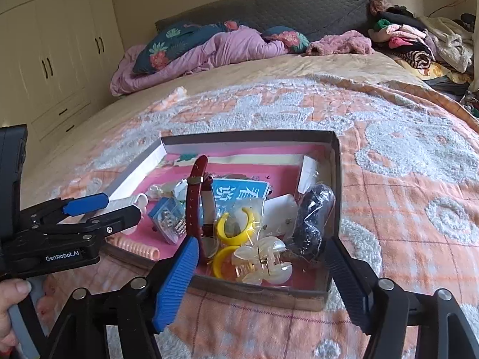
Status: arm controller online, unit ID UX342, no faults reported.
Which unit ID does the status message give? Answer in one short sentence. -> The unit ID is UX342.
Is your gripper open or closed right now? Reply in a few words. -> It's open.
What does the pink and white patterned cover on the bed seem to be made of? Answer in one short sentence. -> It seems to be made of woven fabric.
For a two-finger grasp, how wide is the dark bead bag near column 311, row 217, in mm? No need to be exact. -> 25
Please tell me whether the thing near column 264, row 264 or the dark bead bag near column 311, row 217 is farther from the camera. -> dark bead bag
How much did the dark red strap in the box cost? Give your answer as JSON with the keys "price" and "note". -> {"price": null, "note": "The price can't be told from the photo."}
